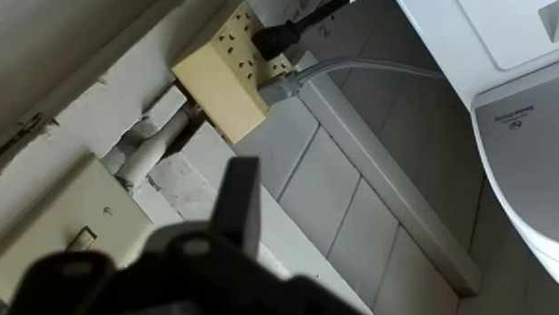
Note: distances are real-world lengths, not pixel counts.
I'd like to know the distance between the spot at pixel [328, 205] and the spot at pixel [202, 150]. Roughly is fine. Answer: 0.23 meters
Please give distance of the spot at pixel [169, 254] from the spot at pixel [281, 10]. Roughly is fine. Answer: 0.62 meters
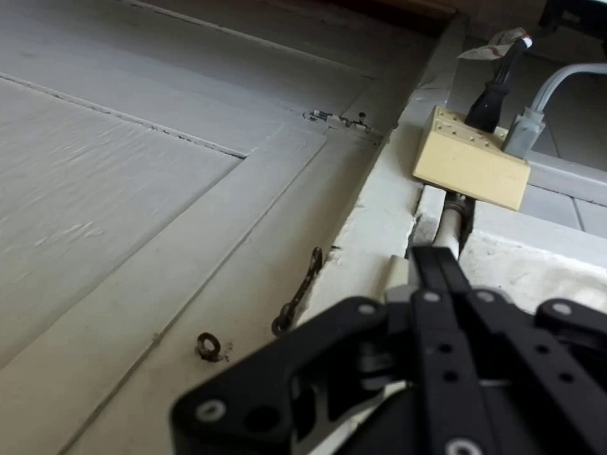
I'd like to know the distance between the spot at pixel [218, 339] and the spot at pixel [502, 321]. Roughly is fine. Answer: 0.20 meters
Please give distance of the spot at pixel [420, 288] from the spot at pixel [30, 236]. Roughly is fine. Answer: 0.29 meters
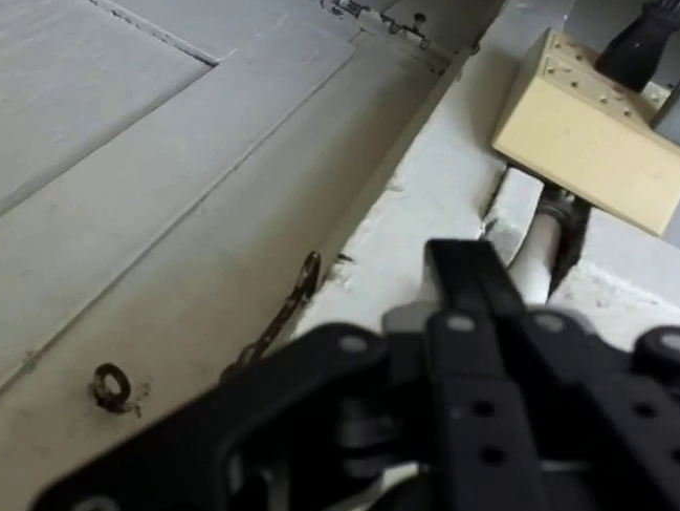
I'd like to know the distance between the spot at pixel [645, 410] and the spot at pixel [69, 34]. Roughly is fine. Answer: 0.40 meters
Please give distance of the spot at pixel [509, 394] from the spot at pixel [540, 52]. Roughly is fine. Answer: 0.31 meters
